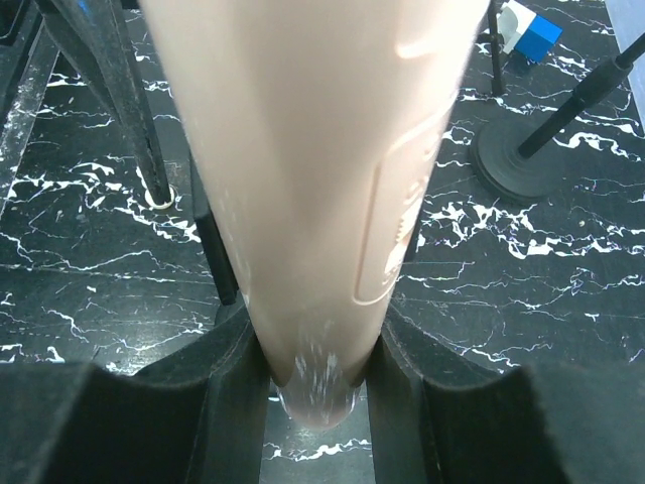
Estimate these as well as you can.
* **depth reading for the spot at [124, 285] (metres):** 0.341
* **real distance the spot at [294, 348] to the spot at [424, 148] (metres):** 0.059
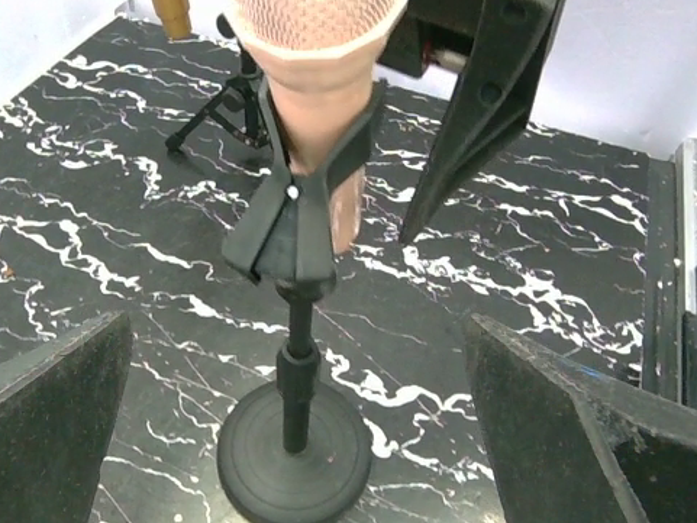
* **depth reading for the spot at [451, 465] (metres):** 0.415
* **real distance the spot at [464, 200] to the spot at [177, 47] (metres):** 0.425
